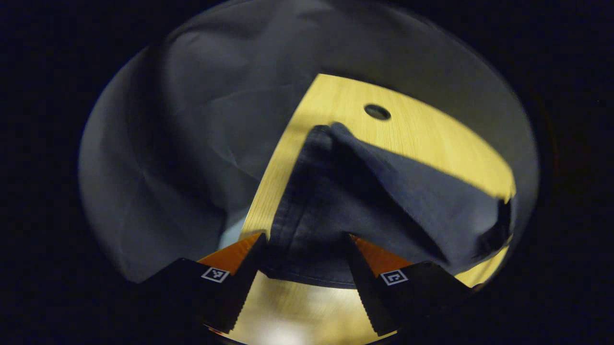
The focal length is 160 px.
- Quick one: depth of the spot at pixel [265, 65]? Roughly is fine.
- 316 millimeters, roughly.
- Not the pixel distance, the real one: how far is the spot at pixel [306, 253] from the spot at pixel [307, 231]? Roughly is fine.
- 26 millimeters
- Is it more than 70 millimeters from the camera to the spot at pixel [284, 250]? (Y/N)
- Y
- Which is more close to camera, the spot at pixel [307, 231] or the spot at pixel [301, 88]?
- I'd say the spot at pixel [307, 231].
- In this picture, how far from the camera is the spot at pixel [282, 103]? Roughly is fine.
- It's about 476 millimeters away.
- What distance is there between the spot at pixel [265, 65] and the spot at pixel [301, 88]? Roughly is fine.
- They're about 143 millimeters apart.
